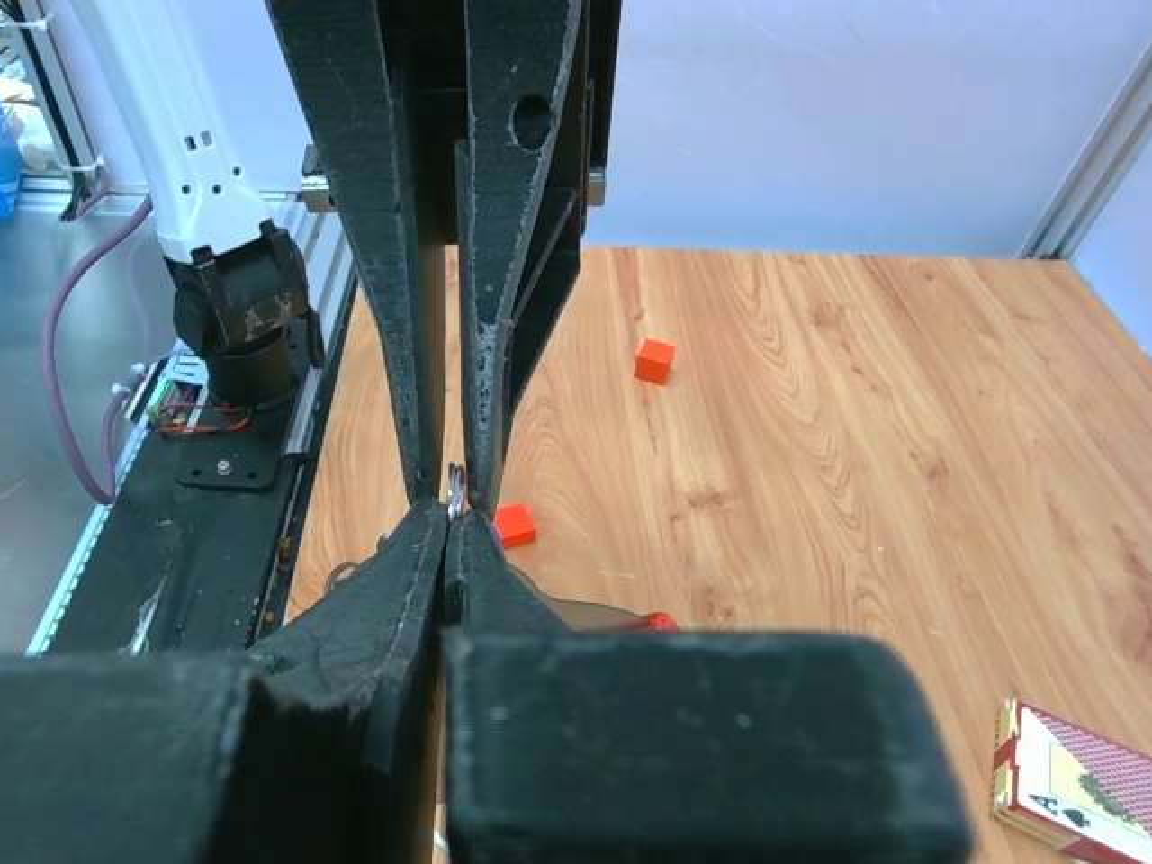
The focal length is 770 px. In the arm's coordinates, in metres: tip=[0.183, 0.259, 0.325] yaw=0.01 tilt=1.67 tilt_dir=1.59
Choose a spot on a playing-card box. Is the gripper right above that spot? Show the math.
Playing-card box: pixel (1091, 796)
Going straight down, the gripper lands: below the image
Error right in the image ≈ 0.337 m
Error up in the image ≈ 0.058 m
Image right, in the arm's axes = (cos(yaw), sin(yaw)) = (cos(0.01), sin(0.01)) = (1.000, 0.010)
Image up, in the arm's axes = (-sin(yaw), cos(yaw)) = (-0.010, 1.000)
Move = error right · image right + error up · image up = 0.337 · (1.000, 0.010) + 0.058 · (-0.010, 1.000) = (0.336, 0.061) m
Target = tip + move = (0.183, 0.259) + (0.336, 0.061) = (0.519, 0.320) m
Distance to move = √(0.336² + 0.061²) = 0.341 m
Lined up (within 0.02 m)? 0.341 ≥ 0.02, so no
